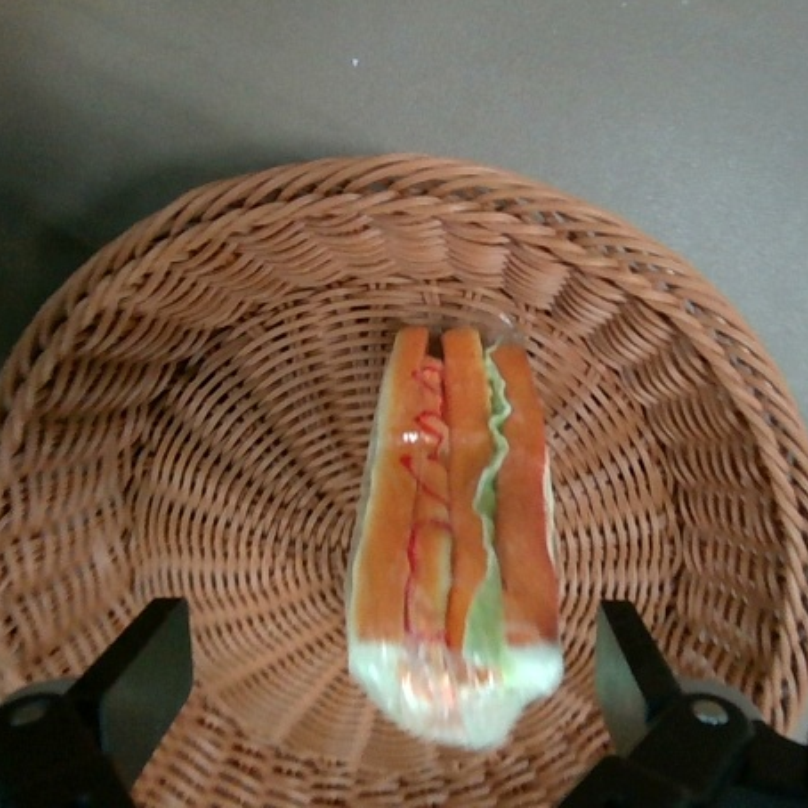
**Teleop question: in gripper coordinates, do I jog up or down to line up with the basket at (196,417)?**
Up

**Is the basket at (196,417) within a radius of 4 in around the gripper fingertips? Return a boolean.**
False

